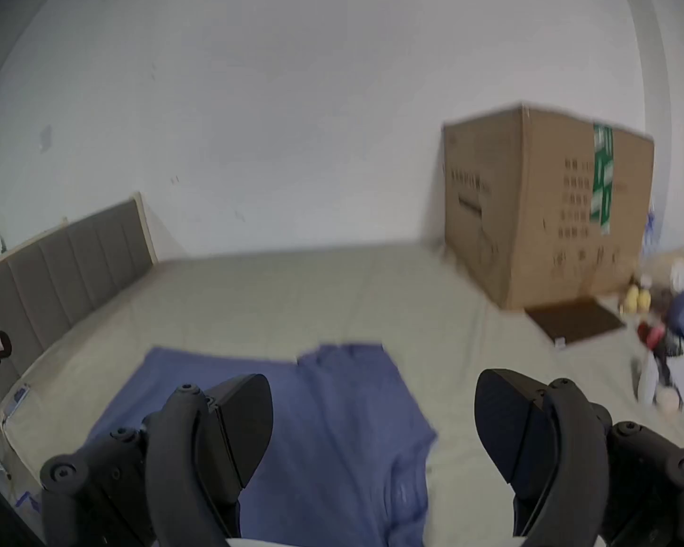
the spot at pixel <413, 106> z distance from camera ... 92.1 centimeters
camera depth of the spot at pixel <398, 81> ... 88.0 centimeters
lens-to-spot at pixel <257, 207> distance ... 112.9 centimeters
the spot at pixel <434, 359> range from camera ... 51.2 centimeters
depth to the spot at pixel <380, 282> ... 85.0 centimeters
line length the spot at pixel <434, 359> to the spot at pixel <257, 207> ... 95.6 centimeters
